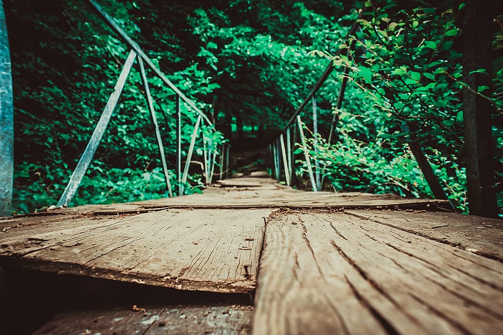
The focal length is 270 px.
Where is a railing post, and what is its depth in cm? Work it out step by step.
Position in the image: (97, 134)
Edges: (62, 206), (135, 52)
Size in pixels = sqrt((135 - 62)^2 + (206 - 52)^2) = 170 px
True size: about 95.0 cm
Depth = focal length * true size / size in pixels = 270 * 95.0 / 170 = 150.9 cm
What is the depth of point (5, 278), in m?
0.738
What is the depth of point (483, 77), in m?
1.056
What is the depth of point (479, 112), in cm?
106.4
